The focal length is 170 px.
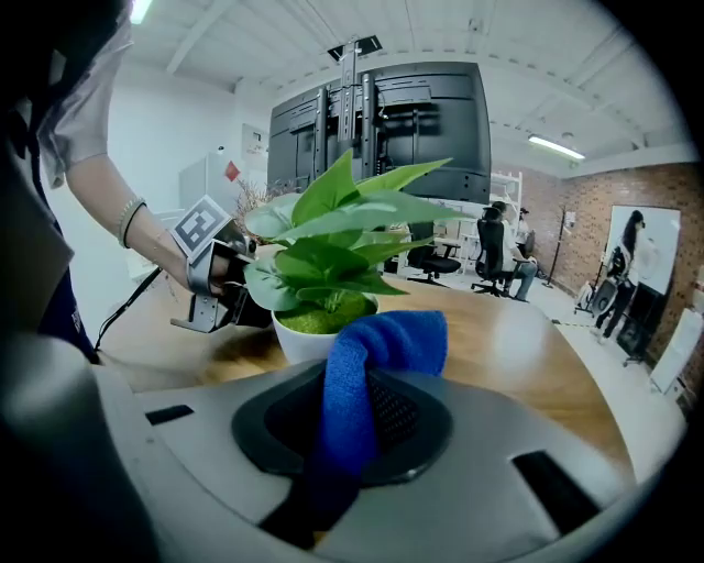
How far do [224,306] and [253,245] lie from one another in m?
0.105

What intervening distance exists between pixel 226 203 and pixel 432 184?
1.616 m

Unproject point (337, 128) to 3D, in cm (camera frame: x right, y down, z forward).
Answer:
(-5.3, -67.8, 57.8)

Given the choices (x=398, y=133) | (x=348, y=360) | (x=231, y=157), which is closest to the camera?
(x=348, y=360)

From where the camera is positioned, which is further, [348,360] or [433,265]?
[433,265]

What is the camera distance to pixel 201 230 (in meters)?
0.146

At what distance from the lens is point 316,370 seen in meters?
0.092

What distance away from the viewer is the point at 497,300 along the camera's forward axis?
32.3 centimetres

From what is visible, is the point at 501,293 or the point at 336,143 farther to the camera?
the point at 501,293

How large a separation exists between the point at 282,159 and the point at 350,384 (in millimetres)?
1139

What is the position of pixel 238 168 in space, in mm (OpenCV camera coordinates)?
(-1044, -1064, 1213)

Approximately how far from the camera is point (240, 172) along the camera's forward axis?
124.7 cm

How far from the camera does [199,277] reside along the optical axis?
0.139m

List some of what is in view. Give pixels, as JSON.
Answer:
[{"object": "blue cloth", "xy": [385, 346]}, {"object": "flower pot", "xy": [299, 340]}]

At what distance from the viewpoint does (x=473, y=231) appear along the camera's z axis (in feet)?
7.607

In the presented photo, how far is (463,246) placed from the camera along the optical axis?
7.935 ft

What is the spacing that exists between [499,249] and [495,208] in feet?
1.476

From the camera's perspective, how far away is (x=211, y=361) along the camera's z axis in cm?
16.8
